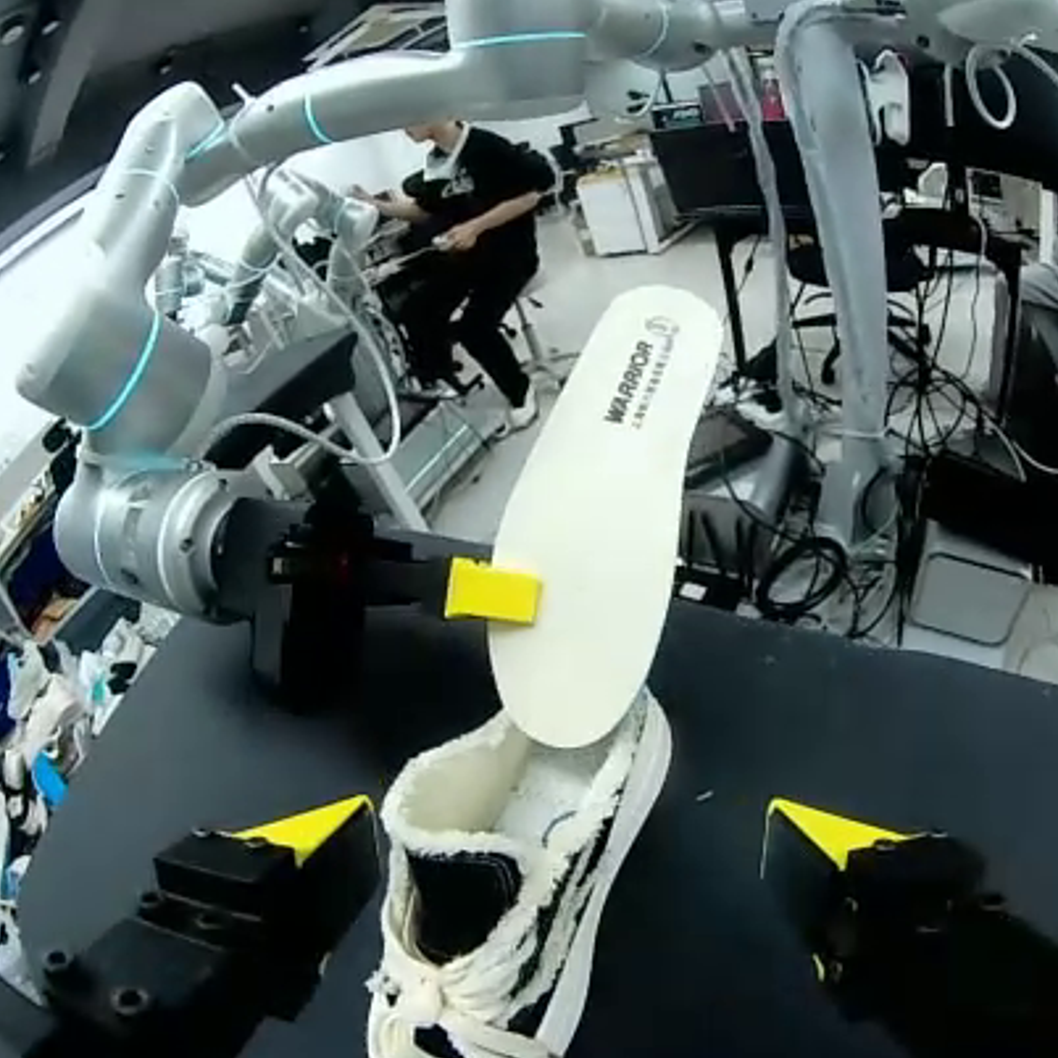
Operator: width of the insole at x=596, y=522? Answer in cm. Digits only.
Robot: 7.9
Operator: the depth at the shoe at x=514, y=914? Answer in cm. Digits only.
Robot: 17.9
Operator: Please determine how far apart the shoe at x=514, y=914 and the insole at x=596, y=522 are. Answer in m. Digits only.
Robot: 0.165
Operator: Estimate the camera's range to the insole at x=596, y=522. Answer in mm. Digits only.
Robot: 243
